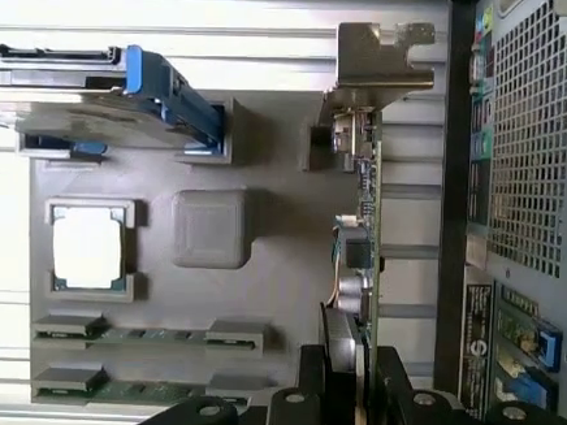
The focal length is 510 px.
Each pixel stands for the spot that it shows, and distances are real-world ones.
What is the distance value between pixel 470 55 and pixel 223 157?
0.160m

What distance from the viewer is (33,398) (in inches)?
12.73

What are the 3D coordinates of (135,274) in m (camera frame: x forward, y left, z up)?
(0.340, 0.097, -0.041)

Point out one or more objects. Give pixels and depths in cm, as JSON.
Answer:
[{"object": "gpu", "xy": [356, 255], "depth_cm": 15.3}, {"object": "case wall", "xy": [537, 125], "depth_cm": 21.2}]

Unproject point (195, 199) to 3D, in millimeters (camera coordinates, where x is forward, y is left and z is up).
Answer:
(193, 32, 5)

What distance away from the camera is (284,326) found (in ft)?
1.099

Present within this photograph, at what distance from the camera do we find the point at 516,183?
23.5 cm

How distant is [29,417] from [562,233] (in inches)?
14.00

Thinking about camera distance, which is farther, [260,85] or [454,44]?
[260,85]

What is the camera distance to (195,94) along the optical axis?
24.0 centimetres

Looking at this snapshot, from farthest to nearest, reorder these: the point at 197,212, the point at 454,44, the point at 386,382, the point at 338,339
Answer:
the point at 454,44
the point at 197,212
the point at 338,339
the point at 386,382

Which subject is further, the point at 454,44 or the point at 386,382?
the point at 454,44

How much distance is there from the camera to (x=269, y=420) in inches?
3.88

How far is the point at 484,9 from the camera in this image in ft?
0.942

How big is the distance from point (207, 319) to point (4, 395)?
15.5cm

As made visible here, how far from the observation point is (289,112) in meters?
0.331

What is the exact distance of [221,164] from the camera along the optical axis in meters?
0.304

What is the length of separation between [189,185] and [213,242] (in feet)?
0.492
